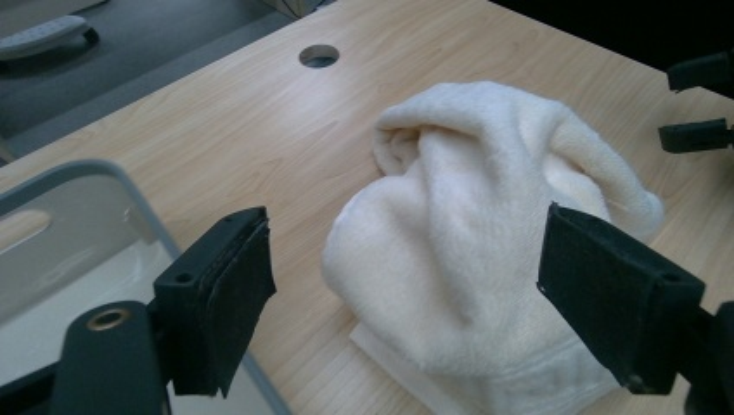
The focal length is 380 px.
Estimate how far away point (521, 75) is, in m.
0.42
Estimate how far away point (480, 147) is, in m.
0.19
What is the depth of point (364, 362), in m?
0.25
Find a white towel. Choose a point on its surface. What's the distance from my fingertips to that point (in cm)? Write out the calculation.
Where the fingertips would meet: pixel (401, 229), depth ≈ 11.2 cm
White towel: pixel (487, 151), depth ≈ 17.9 cm
Forward = object depth - fingertip depth = 17.9 - 11.2 = 6.7 cm
Right of the fingertips ≈ 4.8 cm
Down from the fingertips ≈ -3.3 cm
Straight-line distance = √(forward² + right² + down²) = √(6.7² + 4.8² + (-3.3)²) = 8.9 cm
